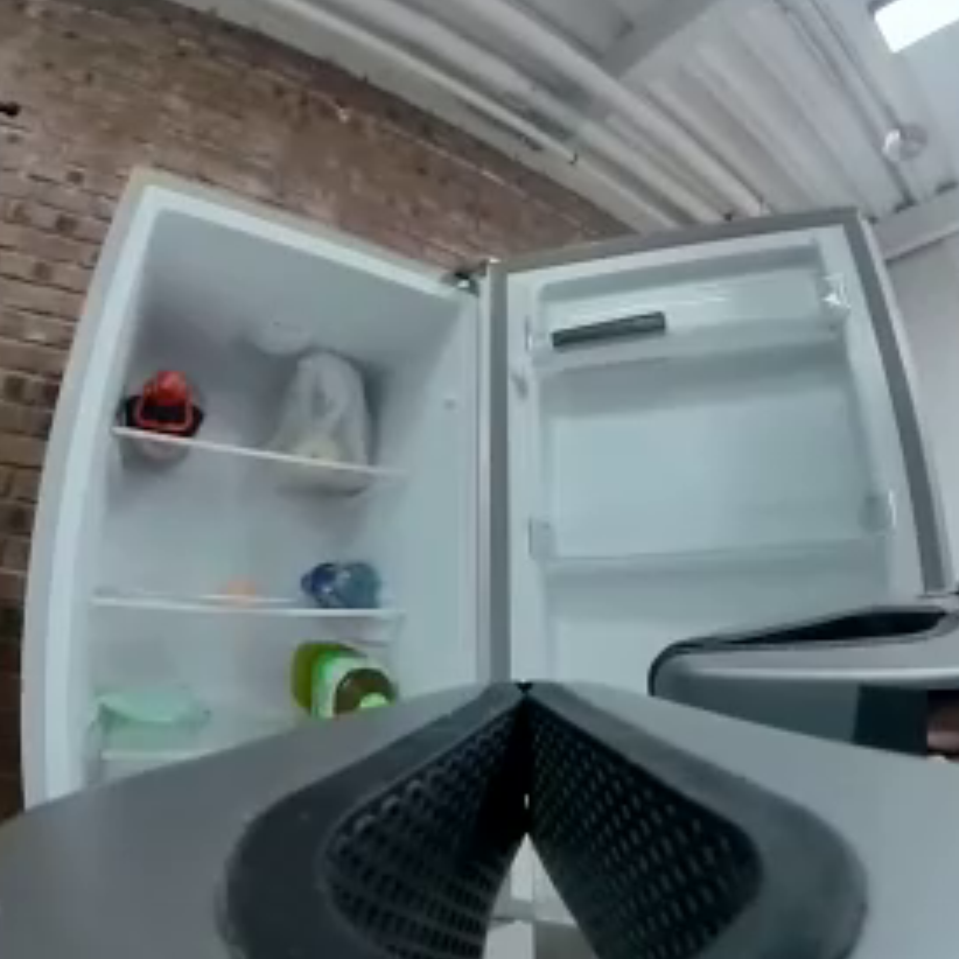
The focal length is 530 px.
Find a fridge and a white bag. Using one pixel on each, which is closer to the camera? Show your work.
Fridge: at (631, 449), depth ≈ 56.9 cm
White bag: at (320, 425), depth ≈ 81.7 cm
Compare the depths: 56.9 < 81.7
Answer: fridge
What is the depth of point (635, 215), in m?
2.17
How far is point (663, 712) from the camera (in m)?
0.09
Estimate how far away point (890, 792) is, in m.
0.05
